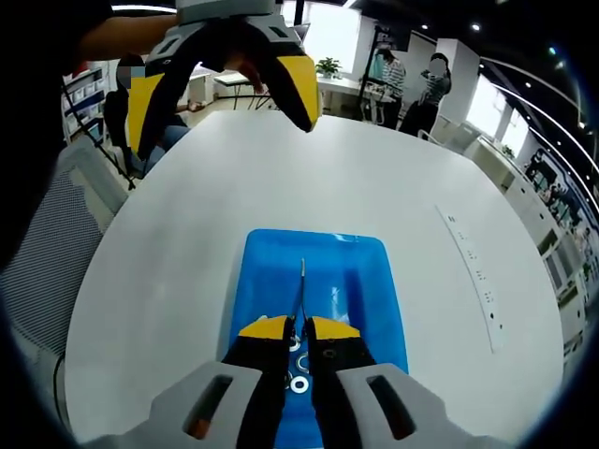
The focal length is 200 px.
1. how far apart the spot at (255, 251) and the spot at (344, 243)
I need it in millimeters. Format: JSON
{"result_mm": 80}
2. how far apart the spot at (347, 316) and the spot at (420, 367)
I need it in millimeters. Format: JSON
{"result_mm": 104}
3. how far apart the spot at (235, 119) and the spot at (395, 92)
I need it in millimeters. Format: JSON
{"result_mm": 2037}
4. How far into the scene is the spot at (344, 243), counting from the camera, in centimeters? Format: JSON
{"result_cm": 17.7}
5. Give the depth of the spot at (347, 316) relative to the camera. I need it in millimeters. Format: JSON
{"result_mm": 173}
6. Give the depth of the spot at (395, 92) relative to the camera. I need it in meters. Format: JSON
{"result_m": 1.611}
